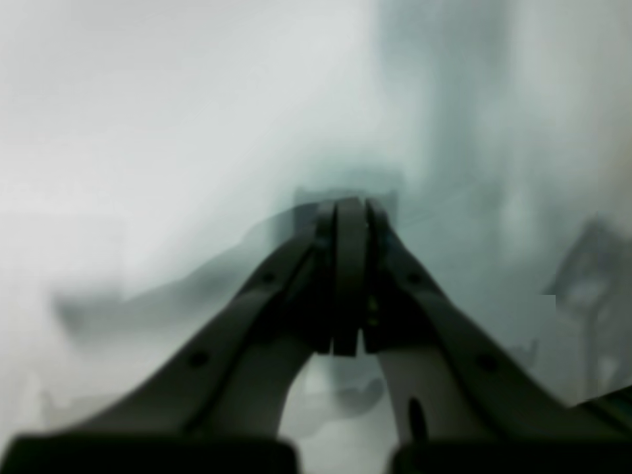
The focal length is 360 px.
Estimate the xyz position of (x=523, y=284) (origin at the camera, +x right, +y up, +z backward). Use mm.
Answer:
(97, -22, -158)

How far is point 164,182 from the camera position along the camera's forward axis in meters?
0.112

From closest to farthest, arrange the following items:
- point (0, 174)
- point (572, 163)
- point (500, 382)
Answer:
point (500, 382), point (0, 174), point (572, 163)

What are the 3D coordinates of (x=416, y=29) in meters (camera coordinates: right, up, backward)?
(0.034, 0.070, -0.118)

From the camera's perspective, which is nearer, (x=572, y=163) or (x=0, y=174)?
(x=0, y=174)

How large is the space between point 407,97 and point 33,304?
0.135m

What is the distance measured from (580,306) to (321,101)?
165 millimetres

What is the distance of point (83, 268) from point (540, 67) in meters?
0.176

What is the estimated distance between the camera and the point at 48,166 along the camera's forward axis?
10.5 centimetres

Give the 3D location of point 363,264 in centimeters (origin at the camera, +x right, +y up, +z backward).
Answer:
(1.3, -0.7, -9.4)

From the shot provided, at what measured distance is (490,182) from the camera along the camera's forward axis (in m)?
0.140

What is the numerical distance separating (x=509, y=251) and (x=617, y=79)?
87mm

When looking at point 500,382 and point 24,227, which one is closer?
point 500,382

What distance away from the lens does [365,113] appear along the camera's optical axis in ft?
0.395

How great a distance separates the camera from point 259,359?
0.241 ft

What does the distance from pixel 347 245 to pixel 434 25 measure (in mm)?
85

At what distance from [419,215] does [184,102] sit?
0.089 m

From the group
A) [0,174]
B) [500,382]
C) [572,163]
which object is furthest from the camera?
[572,163]

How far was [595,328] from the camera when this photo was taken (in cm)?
17.7

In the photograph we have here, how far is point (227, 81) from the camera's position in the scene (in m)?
0.110

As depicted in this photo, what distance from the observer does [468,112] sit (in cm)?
13.0

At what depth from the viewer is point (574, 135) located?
144 mm

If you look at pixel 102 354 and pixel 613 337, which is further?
pixel 613 337
